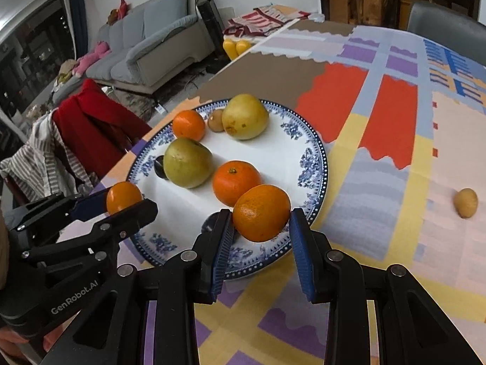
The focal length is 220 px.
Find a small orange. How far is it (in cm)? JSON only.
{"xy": [260, 213], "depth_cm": 11.0}
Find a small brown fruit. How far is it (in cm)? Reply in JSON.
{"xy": [215, 118], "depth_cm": 24.1}
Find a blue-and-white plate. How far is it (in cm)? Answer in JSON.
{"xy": [288, 154], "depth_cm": 21.2}
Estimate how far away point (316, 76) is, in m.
0.31
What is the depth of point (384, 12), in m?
0.85
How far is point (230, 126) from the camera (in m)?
0.22
